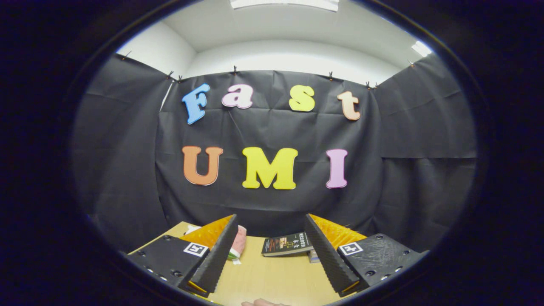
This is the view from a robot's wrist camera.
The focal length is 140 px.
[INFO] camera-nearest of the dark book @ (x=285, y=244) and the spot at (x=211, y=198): dark book @ (x=285, y=244)
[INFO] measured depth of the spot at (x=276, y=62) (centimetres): 104
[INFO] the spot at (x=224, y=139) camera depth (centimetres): 91
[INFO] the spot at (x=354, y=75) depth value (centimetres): 102
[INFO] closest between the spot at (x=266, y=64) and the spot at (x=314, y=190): spot at (x=314, y=190)
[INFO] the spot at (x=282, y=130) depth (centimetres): 91
